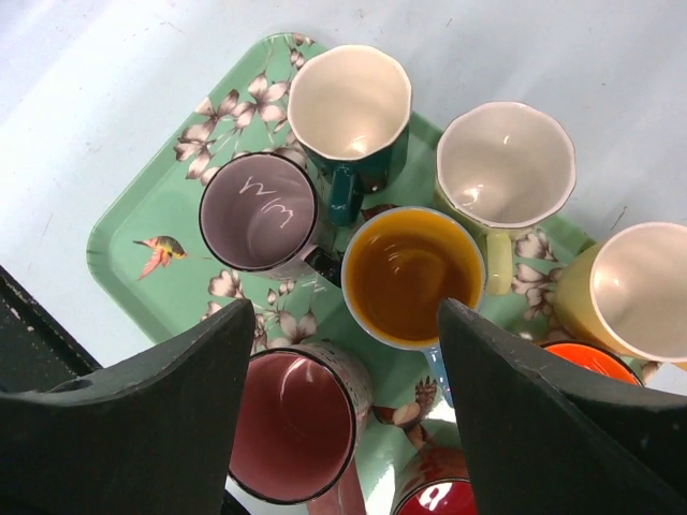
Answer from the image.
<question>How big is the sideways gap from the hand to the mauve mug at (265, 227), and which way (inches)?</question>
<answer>Looks like 2.9 in to the left.</answer>
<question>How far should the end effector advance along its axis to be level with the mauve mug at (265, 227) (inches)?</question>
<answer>Looks like 7.3 in.</answer>
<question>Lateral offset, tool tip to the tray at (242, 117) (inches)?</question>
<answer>4.1 in to the left, roughly.</answer>
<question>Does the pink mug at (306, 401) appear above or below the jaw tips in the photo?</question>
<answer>In the photo, the pink mug at (306, 401) is below the jaw tips.</answer>
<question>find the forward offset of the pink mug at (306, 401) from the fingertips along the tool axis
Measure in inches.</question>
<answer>About 1.8 in, forward only.</answer>
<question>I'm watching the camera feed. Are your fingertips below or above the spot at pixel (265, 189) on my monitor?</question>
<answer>In the photo, the fingertips are below the spot at pixel (265, 189).</answer>
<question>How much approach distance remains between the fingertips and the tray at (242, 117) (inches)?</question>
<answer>11.4 in ahead.</answer>
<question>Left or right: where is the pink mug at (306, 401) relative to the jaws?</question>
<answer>Left!</answer>
